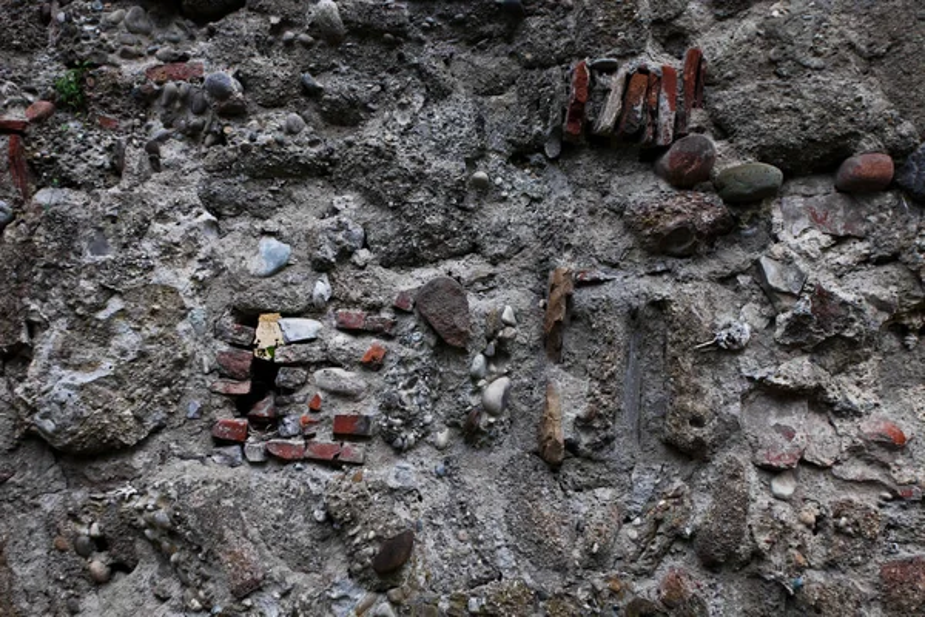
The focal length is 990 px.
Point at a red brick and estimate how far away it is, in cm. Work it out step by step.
Location: (577, 102)
Opposite edges: (572, 141), (583, 60)
Apparent span = sqrt((583 - 572)^2 + (141 - 60)^2) = 82 px
Physical span ≈ 18.9 cm
Distance = focal length * physical span / apparent span = 990 * 18.9 / 82 = 228.2 cm
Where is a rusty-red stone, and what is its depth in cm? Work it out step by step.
Location: (689, 88)
Opposite edges: (682, 134), (696, 48)
Apparent span = sqrt((696 - 682)^2 + (134 - 48)^2) = 87 px
Physical span ≈ 20.1 cm
Distance = focal length * physical span / apparent span = 990 * 20.1 / 87 = 228.7 cm
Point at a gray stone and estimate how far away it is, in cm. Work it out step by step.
Location: (748, 182)
Opposite edges: (716, 185), (782, 178)
Apparent span = sqrt((782 - 716)^2 + (185 - 178)^2) = 66 px
Physical span ≈ 14.8 cm
Distance = focal length * physical span / apparent span = 990 * 14.8 / 66 = 222.0 cm
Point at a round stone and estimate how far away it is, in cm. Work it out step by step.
Location: (688, 161)
Opposite edges: (662, 176), (713, 145)
Apparent span = sqrt((713 - 662)^2 + (176 - 145)^2) = 60 px
Physical span ≈ 13.4 cm
Distance = focal length * physical span / apparent span = 990 * 13.4 / 60 = 221.1 cm
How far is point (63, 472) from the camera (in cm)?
229.7
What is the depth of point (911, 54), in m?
2.133
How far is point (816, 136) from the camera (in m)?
2.163
